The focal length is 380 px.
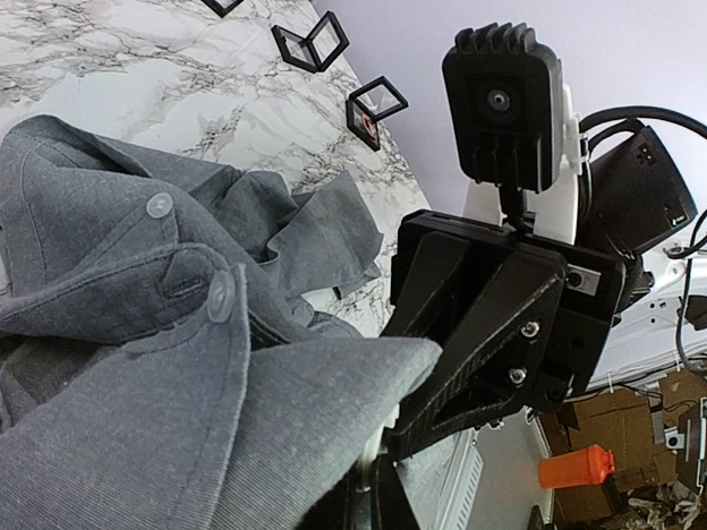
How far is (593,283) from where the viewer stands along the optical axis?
128 millimetres

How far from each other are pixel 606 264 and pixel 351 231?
0.26 meters

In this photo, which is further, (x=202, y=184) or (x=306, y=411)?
(x=202, y=184)

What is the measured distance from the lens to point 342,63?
2.046 ft

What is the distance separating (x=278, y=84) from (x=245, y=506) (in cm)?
45.7

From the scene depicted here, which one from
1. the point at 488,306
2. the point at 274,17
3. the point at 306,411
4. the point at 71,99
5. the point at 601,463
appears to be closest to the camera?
the point at 306,411

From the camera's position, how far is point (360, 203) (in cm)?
37.3

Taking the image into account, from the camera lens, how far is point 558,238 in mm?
155

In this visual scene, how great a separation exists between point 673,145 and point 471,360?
67.3 centimetres

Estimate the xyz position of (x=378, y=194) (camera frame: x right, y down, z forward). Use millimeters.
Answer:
(36, -100, 531)

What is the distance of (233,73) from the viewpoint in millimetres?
368

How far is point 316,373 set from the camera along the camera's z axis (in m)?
0.10

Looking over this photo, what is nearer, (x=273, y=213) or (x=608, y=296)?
(x=608, y=296)

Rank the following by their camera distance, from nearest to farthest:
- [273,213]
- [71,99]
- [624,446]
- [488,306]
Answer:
[488,306] → [71,99] → [273,213] → [624,446]

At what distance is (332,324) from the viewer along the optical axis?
0.33 m

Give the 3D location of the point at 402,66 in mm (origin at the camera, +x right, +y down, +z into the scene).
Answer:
(92, -376, 654)

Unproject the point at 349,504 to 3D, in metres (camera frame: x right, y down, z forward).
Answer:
(-0.001, 0.050, 0.069)

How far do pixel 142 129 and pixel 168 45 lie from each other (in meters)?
0.12

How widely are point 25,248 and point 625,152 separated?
1.007 ft

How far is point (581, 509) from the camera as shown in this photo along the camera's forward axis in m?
2.12

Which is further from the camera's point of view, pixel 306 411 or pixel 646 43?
pixel 646 43

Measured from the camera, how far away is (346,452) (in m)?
0.08

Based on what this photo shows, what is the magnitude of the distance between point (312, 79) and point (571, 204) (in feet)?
1.49
